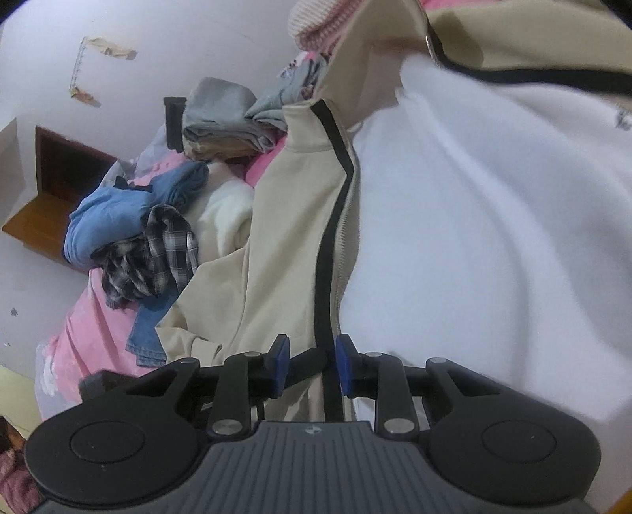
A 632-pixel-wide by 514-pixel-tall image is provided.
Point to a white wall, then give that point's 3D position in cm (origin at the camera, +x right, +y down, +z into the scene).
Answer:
[178,48], at (-78.9, -129.4, 121.3)

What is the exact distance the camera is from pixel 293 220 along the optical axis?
34.0 centimetres

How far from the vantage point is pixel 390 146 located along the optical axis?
0.245 m

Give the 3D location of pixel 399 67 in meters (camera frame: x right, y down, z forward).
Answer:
(0.080, -0.190, 0.220)

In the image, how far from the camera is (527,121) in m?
0.090

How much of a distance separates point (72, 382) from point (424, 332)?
79.6 centimetres

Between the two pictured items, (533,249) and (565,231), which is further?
(533,249)

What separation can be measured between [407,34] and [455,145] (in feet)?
0.354

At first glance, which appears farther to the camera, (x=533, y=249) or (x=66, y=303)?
(x=66, y=303)

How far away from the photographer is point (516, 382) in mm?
103

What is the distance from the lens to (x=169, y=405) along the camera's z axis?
6.0 centimetres

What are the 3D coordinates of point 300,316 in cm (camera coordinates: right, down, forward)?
(-1.3, 4.4, 28.1)

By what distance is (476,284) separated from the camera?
0.140 meters

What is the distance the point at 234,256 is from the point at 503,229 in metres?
0.372

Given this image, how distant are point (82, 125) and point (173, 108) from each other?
1.796 meters

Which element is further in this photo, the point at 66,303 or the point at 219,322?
the point at 66,303

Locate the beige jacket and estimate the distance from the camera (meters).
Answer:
[277, 245], 0.351 meters

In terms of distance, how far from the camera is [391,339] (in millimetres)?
180

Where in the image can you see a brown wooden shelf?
[51, 198]

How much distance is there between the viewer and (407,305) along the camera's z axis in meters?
0.179
